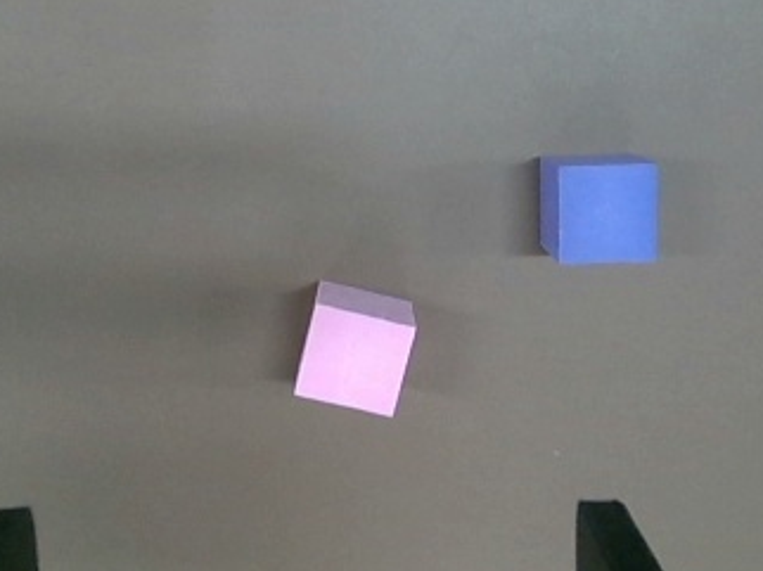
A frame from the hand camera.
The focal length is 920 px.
> The pink block located at (x=358, y=337): which way does the blue block located at (x=595, y=195) have to move to get there, right or left?
A. right
B. left
B
> Up or down in the image: which way must the blue block located at (x=595, y=195) move to reach the pink block located at (x=358, y=337)?
A. up
B. down
B
> So the gripper opens to 4 cm. Is the pink block located at (x=358, y=337) too wide for it?
A. Yes
B. No
A
> Given a maximum jaw aperture of 4.1 cm, is the blue block located at (x=595, y=195) narrow enough to be grasped between the jaws?
A. No
B. Yes
A
